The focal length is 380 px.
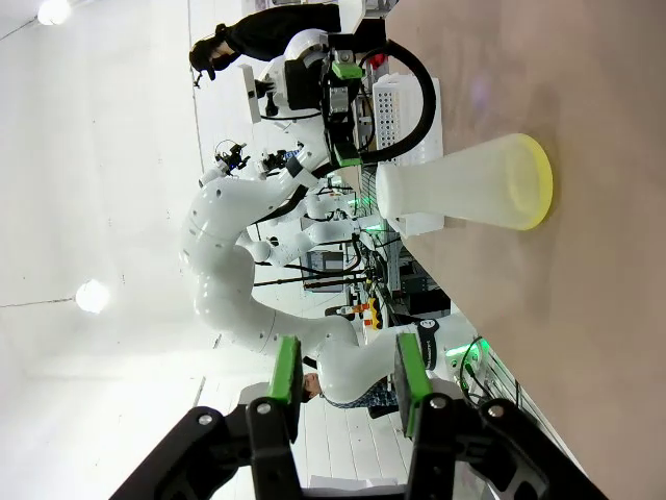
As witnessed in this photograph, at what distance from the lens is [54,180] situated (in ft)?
12.790

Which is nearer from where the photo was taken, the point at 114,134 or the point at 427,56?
the point at 427,56

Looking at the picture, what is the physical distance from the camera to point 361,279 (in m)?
2.428

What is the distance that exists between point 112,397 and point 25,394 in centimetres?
138.9

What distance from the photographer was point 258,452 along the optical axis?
3.34 inches

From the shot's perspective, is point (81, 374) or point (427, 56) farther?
point (81, 374)

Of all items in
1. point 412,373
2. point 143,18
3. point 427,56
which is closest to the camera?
point 412,373

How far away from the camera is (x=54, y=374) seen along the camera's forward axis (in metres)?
3.633

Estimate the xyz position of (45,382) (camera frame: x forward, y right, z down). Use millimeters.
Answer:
(3454, -3555, 1563)

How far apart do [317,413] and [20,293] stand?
14.769ft

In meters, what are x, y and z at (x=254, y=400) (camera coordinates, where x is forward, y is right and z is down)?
(0.103, -0.023, 0.042)

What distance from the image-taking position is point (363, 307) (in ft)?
7.114

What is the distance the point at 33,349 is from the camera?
3810 millimetres

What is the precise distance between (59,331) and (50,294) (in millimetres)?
554

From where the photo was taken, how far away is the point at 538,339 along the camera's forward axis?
384 millimetres

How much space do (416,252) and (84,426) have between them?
3.764 metres

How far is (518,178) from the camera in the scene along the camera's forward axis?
34.0 centimetres

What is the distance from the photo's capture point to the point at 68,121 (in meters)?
3.732

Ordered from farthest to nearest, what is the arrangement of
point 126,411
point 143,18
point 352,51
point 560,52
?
point 143,18 > point 126,411 > point 352,51 > point 560,52

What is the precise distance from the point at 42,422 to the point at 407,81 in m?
4.458

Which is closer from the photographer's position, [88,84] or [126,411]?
[126,411]

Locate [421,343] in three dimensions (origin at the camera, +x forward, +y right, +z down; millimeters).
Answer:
(843, 202, 204)

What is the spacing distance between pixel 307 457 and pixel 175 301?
3.061m
